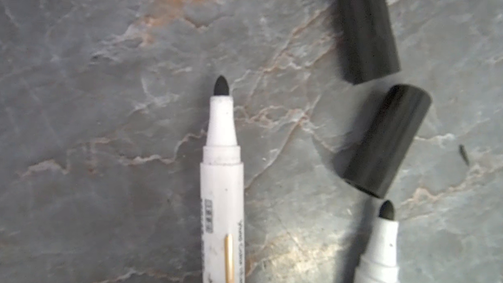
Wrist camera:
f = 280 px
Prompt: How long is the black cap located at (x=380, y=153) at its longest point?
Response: Estimated 35 mm.

